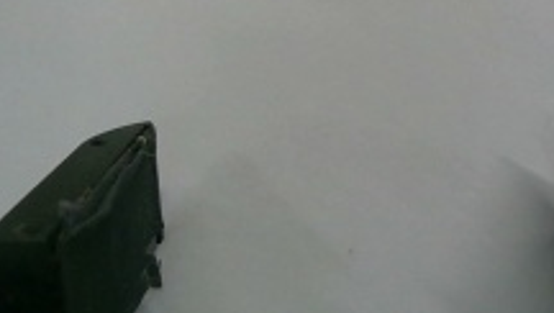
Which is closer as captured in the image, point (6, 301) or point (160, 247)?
point (6, 301)

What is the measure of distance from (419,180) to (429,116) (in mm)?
20

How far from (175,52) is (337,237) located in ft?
0.16

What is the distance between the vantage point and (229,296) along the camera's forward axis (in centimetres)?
9.4

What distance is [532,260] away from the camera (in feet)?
0.30

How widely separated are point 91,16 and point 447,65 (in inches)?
3.04

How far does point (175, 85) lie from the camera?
0.11 metres

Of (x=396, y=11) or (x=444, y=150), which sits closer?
(x=444, y=150)

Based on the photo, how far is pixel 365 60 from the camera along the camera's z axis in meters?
0.12

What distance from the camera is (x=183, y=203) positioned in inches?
3.75

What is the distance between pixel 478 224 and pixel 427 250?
0.52 inches

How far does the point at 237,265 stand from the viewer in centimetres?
9.2

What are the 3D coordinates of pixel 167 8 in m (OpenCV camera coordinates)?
(-0.023, -0.031, 0.118)

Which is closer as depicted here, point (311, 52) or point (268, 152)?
point (268, 152)

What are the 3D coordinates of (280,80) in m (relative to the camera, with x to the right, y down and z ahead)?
(0.001, -0.014, 0.105)

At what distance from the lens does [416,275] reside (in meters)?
0.10

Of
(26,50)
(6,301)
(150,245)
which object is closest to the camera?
(6,301)

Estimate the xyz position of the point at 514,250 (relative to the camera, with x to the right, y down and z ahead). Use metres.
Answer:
(0.041, 0.016, 0.093)

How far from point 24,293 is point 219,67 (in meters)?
0.06

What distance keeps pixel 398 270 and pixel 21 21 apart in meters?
0.09

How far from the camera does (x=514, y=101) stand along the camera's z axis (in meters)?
0.12

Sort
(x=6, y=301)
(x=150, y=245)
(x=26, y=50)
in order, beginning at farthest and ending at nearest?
1. (x=26, y=50)
2. (x=150, y=245)
3. (x=6, y=301)

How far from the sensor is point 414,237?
0.09 meters
